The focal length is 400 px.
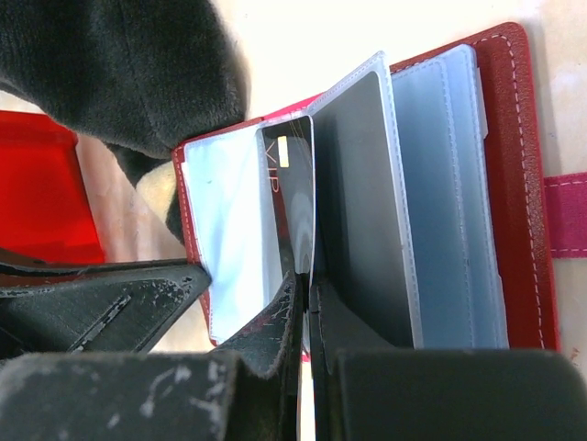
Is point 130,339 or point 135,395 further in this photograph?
point 130,339

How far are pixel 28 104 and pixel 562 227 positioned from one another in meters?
0.447

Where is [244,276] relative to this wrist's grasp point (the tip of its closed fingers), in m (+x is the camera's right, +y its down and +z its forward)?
(-0.029, 0.003, 0.032)

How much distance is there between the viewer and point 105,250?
0.297 meters

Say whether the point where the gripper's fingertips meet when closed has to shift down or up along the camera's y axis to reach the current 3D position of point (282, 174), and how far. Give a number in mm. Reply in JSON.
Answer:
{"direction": "up", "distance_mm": 39}

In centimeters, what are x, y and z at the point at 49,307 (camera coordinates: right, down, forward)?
(-10.4, 3.7, 17.6)

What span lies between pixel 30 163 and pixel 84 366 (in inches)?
12.18

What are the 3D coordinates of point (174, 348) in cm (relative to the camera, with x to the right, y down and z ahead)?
(-7.1, 7.7, 24.4)

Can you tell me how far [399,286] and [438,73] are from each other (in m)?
0.060

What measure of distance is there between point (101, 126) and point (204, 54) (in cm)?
5.7

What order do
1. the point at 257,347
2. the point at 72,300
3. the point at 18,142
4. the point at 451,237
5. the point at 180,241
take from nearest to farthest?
1. the point at 257,347
2. the point at 451,237
3. the point at 72,300
4. the point at 180,241
5. the point at 18,142

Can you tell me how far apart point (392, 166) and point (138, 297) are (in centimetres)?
13.3

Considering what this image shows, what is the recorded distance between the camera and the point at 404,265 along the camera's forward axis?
4.27 inches

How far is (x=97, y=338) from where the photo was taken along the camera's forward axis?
18.3 centimetres

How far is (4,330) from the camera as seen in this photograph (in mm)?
174

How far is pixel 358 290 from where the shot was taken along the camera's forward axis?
12.7 centimetres

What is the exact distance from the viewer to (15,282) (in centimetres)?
17.3

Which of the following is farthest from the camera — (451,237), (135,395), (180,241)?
(180,241)

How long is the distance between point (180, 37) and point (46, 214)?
0.178 metres

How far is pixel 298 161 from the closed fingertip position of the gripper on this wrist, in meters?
0.043

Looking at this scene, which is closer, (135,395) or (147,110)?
(135,395)

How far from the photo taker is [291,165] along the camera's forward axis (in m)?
0.147

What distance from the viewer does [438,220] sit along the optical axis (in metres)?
0.112

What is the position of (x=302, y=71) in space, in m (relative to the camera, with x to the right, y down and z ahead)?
(0.004, -0.058, 0.154)

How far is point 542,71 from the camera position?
9.8 centimetres

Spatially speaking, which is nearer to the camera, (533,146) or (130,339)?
(533,146)

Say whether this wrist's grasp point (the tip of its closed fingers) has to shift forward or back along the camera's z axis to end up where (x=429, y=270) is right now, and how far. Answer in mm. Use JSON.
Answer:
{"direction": "back", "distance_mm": 34}
